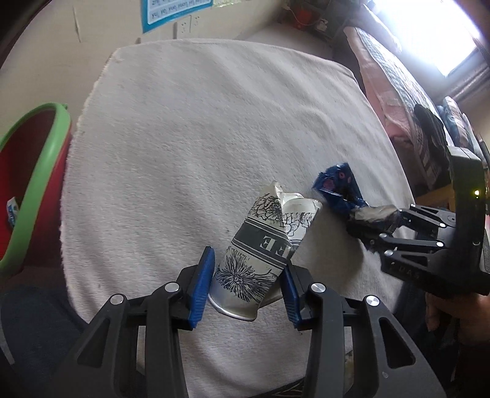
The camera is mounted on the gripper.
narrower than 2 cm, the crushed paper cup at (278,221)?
no
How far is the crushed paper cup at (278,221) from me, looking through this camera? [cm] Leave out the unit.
10.2
